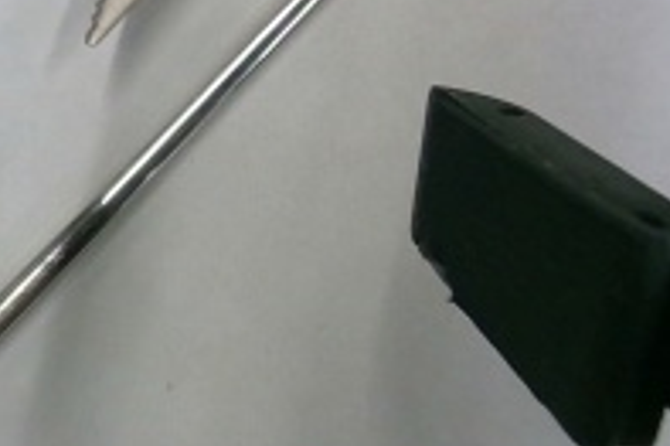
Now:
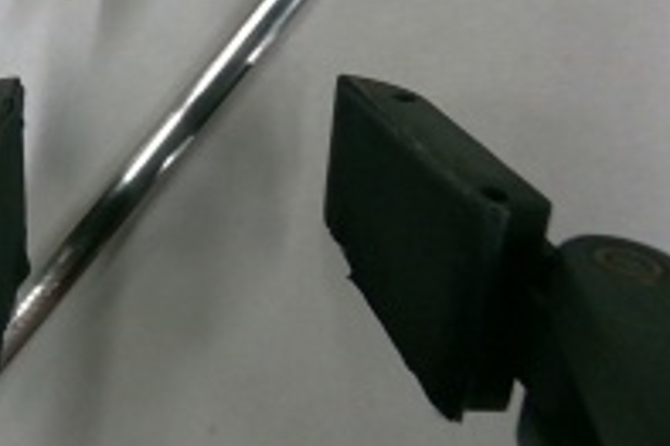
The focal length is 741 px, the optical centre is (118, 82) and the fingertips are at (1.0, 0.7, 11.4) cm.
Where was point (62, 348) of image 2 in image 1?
[50, 322]
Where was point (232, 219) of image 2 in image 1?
[197, 222]
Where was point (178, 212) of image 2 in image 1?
[156, 214]
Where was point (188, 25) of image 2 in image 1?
[174, 78]
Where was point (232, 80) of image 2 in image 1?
[203, 119]
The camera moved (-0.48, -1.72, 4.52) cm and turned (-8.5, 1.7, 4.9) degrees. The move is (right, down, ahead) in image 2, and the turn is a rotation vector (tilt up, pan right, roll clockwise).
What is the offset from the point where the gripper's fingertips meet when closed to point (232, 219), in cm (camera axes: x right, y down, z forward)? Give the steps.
Match in image 1: (197, 222)
Lens distortion: small
With the camera's turn undone = (197, 222) rotated by (8.5, -1.7, -4.9) degrees = (181, 104)
Parallax in y = 104 - 219 = -115 px
Pixels from centre = 104 - 82 = 22 px
Depth = (focal length * move down - pixels from centre * move ahead) / parallax = (741 * (-1.72) - 22 * 4.52) / (-115) = (-1274.52 - 99.44) / (-115) = -1373.96 / (-115) = 11.9 cm
Right of the camera = (x - centre x) * depth / focal length = (232 - 118) * 11.9 / 741 = 1.8 cm
Down from the camera = (y - centre y) * depth / focal length = (219 - 82) * 11.9 / 741 = 2.2 cm
From the fingertips = (right, down, depth) - fingertips = (1.8, 2.2, 11.9) - (1.0, 0.7, 11.4) = (0.8, 1.5, 0.5) cm
Is that point where the fingertips would close? maybe
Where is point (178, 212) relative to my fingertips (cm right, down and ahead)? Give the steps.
Match in image 1: (156, 214)
Lens distortion: small
With the camera's turn undone = (156, 214) rotated by (8.5, -1.7, -4.9) degrees = (140, 100)
Parallax in y = 100 - 212 = -112 px
Pixels from centre = 100 - 82 = 18 px
Depth = (focal length * move down - pixels from centre * move ahead) / parallax = (741 * (-1.72) - 18 * 4.52) / (-112) = (-1274.52 - 81.36) / (-112) = -1355.88 / (-112) = 12.1 cm
Right of the camera = (x - centre x) * depth / focal length = (178 - 118) * 12.1 / 741 = 1.0 cm
Down from the camera = (y - centre y) * depth / focal length = (212 - 82) * 12.1 / 741 = 2.1 cm
From the fingertips = (right, down, depth) - fingertips = (1.0, 2.1, 12.1) - (1.0, 0.7, 11.4) = (0.0, 1.4, 0.7) cm
Is that point where the fingertips would close? maybe
